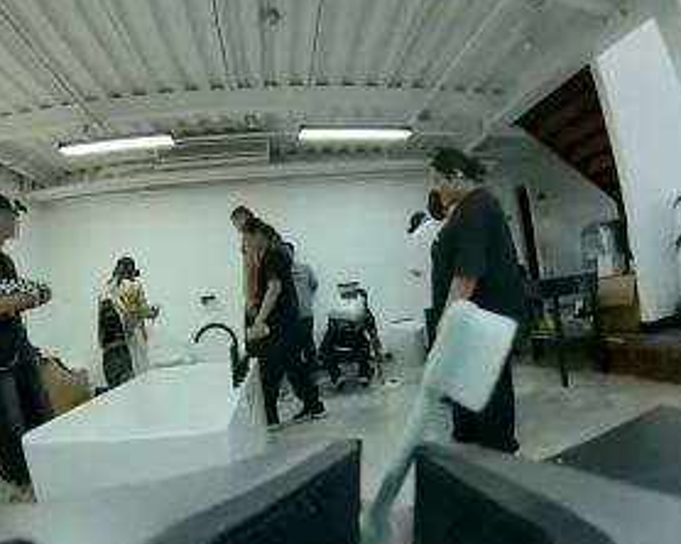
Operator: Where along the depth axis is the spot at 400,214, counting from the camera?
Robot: I'd say 4.06 m.
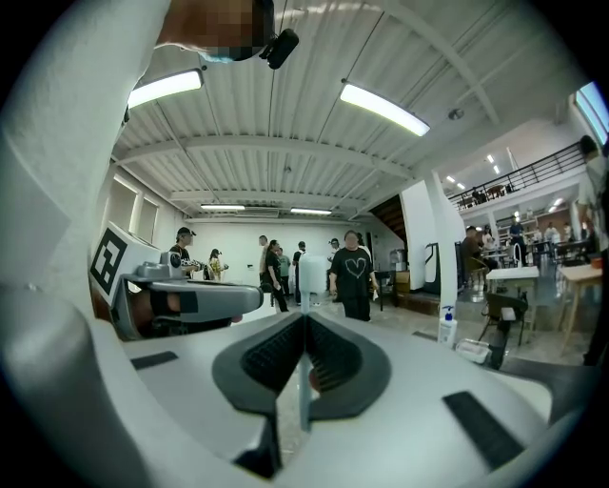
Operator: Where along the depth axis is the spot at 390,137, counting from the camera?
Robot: I'd say 1.43 m.
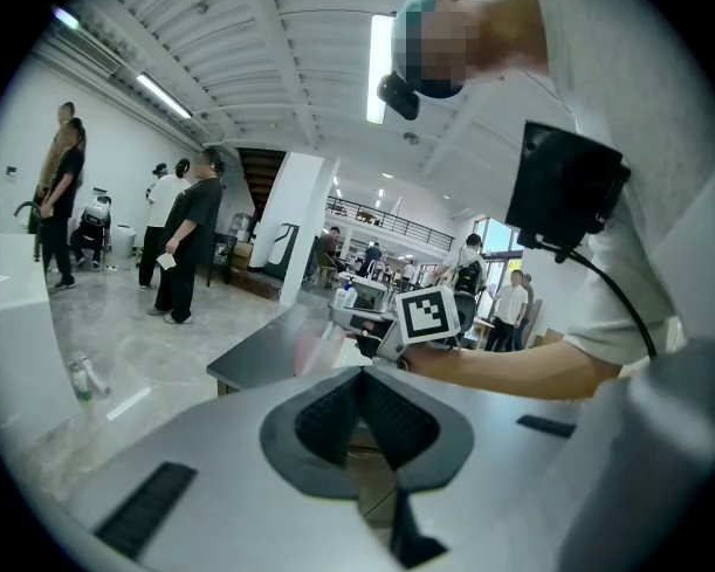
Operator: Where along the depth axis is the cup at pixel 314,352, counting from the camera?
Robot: I'd say 0.29 m.
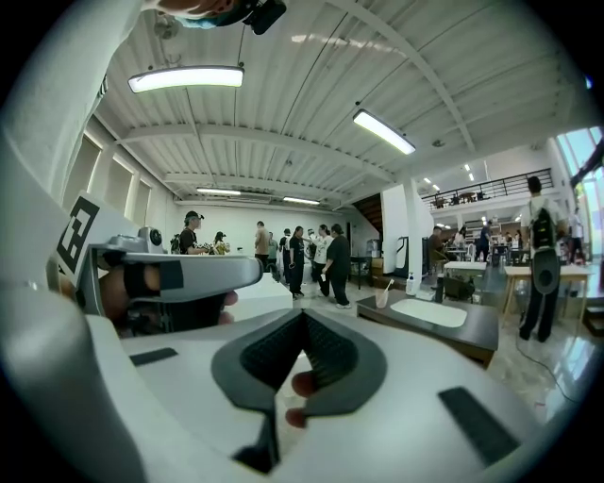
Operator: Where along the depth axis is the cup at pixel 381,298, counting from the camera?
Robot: I'd say 0.72 m.
